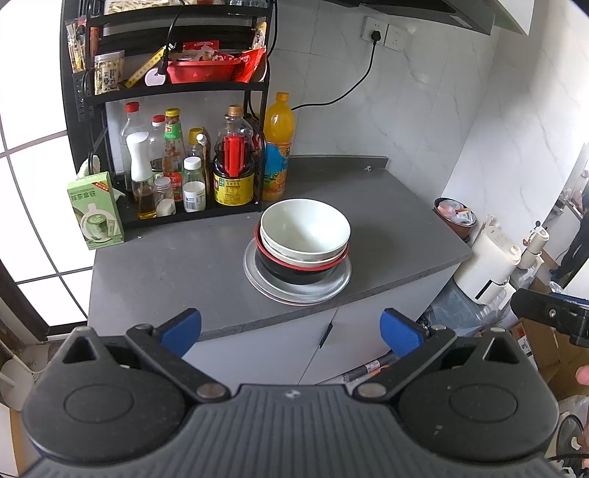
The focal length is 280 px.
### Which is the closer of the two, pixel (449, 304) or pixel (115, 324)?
Pixel (115, 324) is closest.

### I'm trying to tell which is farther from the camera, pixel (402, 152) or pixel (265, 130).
It would be pixel (402, 152).

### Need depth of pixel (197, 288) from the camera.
Estimated at 0.491 m.

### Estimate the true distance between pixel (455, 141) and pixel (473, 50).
Straight line: 0.485 m.

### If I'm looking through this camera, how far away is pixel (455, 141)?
Its depth is about 1.113 m.

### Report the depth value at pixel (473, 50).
That's 0.760 m.

